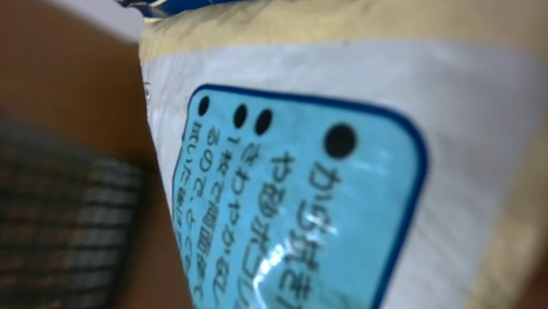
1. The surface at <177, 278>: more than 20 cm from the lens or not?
Yep.
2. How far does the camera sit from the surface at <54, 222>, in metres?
Close to 0.456 m.
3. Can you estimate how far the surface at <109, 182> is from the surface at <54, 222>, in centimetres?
approx 9.4 cm
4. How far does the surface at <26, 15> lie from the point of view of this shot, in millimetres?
I'd say 715 mm.
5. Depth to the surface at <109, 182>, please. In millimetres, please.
509 mm.
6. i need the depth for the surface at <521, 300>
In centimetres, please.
I'd estimate 20.4 cm.
